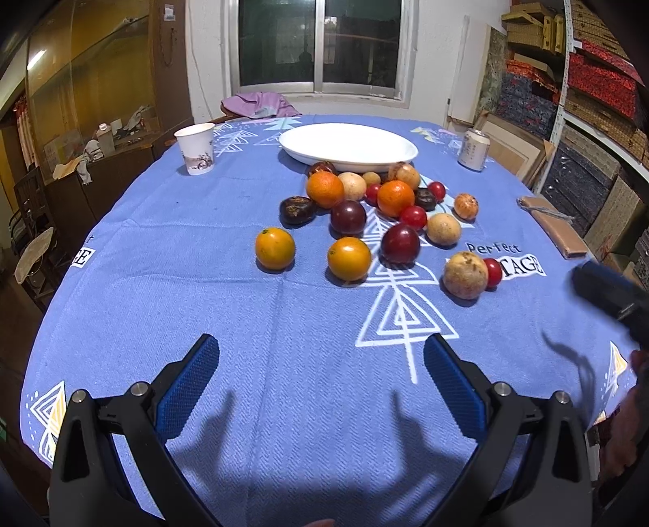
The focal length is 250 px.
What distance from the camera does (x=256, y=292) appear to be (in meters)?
0.208

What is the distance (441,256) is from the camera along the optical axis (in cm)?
25.1

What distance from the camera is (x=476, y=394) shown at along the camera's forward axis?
6.3 centimetres

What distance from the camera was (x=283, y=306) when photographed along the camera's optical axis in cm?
19.8

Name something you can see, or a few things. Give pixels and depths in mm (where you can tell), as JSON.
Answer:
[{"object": "fruits", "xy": [348, 217], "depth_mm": 250}, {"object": "flat brown packet", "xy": [554, 227]}, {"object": "can", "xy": [473, 149], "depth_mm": 424}, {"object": "paper cup", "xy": [196, 149], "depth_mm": 353}, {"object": "white plate", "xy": [349, 148], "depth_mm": 456}, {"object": "bench", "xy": [203, 284], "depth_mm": 211}]

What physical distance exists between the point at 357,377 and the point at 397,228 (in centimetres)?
13.9

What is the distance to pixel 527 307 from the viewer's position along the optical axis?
0.646ft

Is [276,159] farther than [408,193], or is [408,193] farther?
[276,159]

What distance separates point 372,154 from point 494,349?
39.6 centimetres

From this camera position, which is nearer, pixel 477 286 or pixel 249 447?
pixel 249 447

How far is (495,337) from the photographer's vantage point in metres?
0.176

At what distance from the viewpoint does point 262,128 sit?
22.95 inches

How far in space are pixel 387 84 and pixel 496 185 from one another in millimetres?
1365

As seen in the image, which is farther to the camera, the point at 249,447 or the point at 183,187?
the point at 183,187

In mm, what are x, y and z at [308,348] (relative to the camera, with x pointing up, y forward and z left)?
(-58, 173, 9)

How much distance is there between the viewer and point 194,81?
1056 mm

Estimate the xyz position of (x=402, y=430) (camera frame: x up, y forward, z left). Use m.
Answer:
(-0.103, 0.128, -0.052)

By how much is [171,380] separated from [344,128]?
1.869 ft
